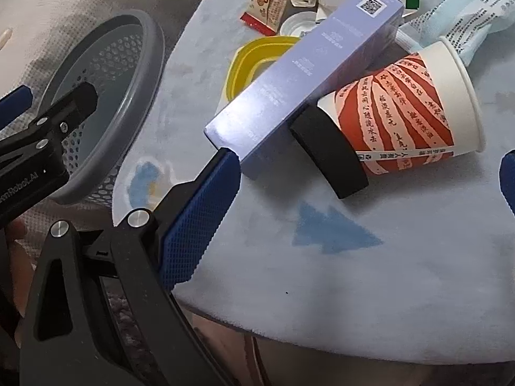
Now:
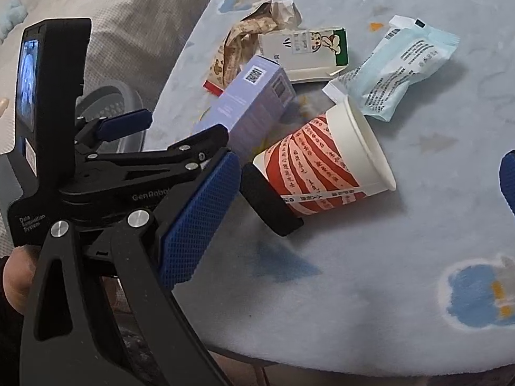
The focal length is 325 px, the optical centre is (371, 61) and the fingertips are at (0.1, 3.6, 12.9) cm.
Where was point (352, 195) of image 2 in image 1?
[439, 155]
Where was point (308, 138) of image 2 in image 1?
[400, 82]
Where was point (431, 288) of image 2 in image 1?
[508, 264]
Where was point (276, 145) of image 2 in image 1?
[351, 88]
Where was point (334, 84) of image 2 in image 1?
[404, 28]
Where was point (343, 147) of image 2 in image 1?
[446, 97]
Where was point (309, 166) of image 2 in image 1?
[400, 118]
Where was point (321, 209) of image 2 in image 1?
[397, 168]
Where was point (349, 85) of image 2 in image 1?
[422, 27]
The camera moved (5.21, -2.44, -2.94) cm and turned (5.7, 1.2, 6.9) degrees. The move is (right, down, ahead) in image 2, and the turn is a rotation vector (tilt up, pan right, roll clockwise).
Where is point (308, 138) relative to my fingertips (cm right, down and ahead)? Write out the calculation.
Match in image 1: (400, 82)
Lens distortion: small
Corrected for the turn = (400, 82) rotated by (-5.7, -1.2, -6.9) degrees = (398, 111)
Shift in x = 398 - 308 = 90 px
Pixels from centre = 398 - 371 = 27 px
Depth = (focal length * move right - pixels from centre * move ahead) / shift = (325 * 5.21 - 27 * (-2.94)) / 90 = (1693.25 - (-79.38)) / 90 = 1772.63 / 90 = 19.7 cm
Right of the camera ~ -3.9 cm
Down from the camera ~ 4.8 cm
Offset = (right, down, depth) - fingertips = (-3.9, 4.8, 19.7) - (0.1, 3.6, 12.9) = (-4.0, 1.2, 6.8) cm
Between the fingers? no
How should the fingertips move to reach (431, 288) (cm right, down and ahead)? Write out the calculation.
Match in image 1: (508, 264)
Lens distortion: too large to triangulate
Depth by eye ~ 16.8 cm
Right of the camera ~ 3.9 cm
Down from the camera ~ 14.6 cm
Offset = (right, down, depth) - fingertips = (3.9, 14.6, 16.8) - (0.1, 3.6, 12.9) = (3.8, 11.0, 3.9) cm
Between the fingers? no
